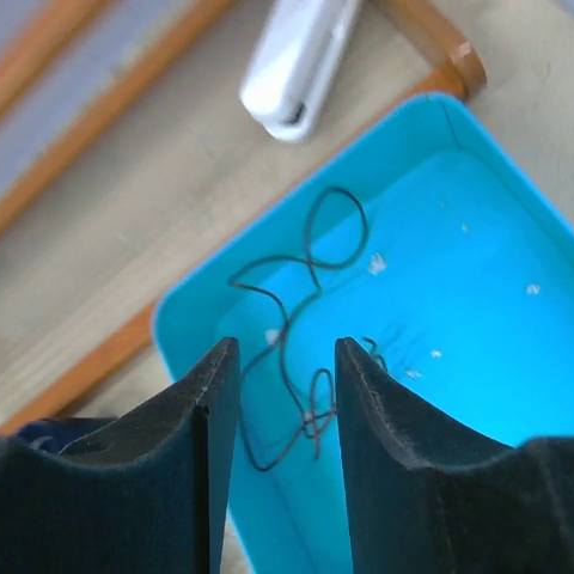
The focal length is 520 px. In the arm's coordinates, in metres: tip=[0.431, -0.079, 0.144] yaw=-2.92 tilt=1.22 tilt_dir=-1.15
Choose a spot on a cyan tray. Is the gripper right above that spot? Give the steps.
Cyan tray: at (541, 347)
Where the gripper would land: (410, 388)
Gap right in the picture ≈ 0.062 m
Gap up in the picture ≈ 0.016 m
Picture right, in the arm's axes = (cos(yaw), sin(yaw)) = (cos(-2.92), sin(-2.92)) = (-0.976, -0.220)
Picture up, in the arm's axes = (-sin(yaw), cos(yaw)) = (0.220, -0.976)
Move = gap right * picture right + gap up * picture up = 0.062 * (-0.976, -0.220) + 0.016 * (0.220, -0.976) = (-0.057, -0.029) m
Goal = tip + move = (0.431, -0.079) + (-0.057, -0.029) = (0.374, -0.108) m
Distance to move = sqrt((-0.057)^2 + (-0.029)^2) = 0.064 m
Lined up (within 0.02 m)? 0.064 >= 0.02, so no
